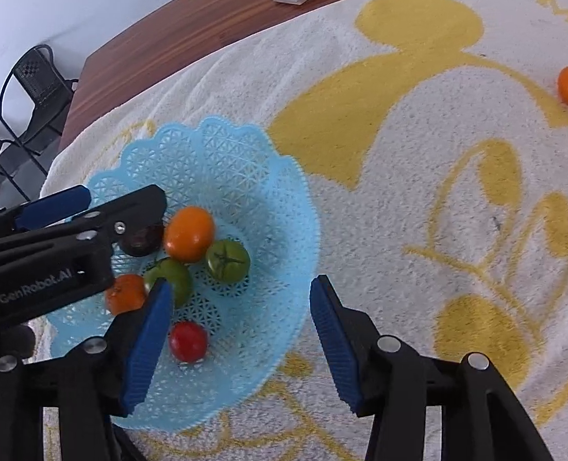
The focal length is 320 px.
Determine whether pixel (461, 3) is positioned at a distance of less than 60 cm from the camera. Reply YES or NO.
YES.
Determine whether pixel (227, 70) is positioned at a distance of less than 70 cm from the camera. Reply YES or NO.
YES.
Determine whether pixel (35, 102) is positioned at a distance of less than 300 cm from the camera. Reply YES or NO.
YES.
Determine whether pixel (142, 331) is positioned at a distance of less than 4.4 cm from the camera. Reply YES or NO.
NO.
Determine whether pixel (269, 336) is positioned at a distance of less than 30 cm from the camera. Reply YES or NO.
YES.
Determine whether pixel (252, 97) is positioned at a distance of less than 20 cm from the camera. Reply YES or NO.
NO.
